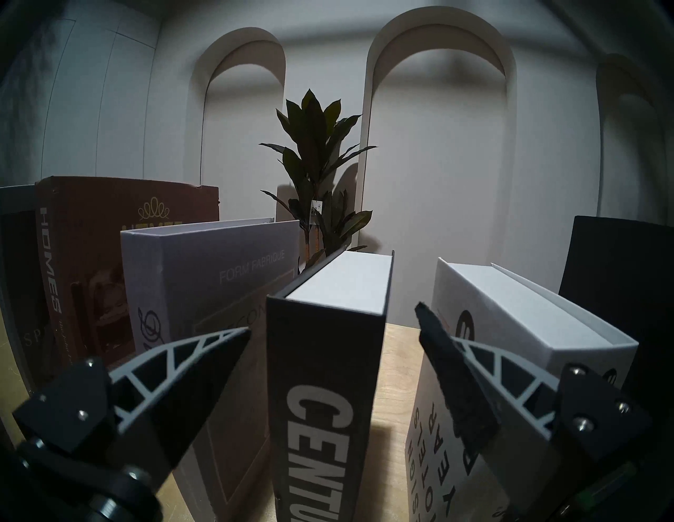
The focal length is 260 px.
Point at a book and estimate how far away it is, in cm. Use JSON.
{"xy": [326, 321], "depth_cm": 9.4}
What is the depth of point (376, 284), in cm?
12.6
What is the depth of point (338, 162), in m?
1.272
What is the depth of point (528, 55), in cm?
102.4
